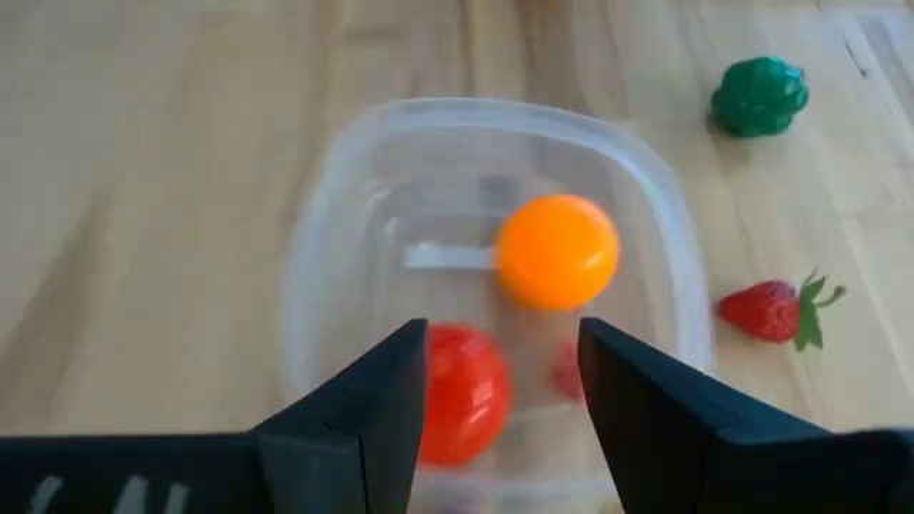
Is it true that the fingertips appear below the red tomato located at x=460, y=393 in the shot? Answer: no
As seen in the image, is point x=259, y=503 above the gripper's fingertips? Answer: no
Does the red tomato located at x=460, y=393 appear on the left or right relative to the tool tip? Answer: left
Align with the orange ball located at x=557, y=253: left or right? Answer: right
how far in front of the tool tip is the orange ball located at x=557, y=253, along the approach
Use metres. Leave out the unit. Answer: 0.093
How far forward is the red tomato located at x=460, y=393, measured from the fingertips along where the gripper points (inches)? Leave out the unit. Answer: 1.7
